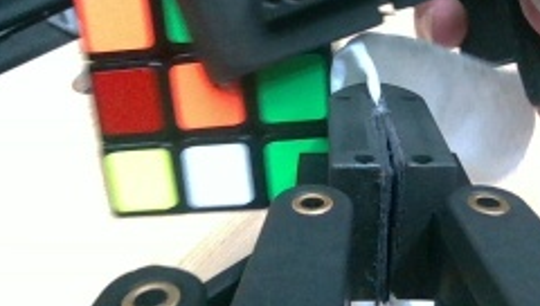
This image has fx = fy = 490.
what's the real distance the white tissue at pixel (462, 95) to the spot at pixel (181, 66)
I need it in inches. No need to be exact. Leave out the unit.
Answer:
3
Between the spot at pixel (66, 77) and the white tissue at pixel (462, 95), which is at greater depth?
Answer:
spot at pixel (66, 77)
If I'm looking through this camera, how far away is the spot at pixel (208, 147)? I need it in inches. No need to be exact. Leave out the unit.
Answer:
4
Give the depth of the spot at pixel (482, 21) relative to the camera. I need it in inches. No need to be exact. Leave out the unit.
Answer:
5
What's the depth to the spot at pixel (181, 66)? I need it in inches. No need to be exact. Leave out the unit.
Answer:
4
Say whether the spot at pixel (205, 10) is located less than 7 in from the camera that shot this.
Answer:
Yes.
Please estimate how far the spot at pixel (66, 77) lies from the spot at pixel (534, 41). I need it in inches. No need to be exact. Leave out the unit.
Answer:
17
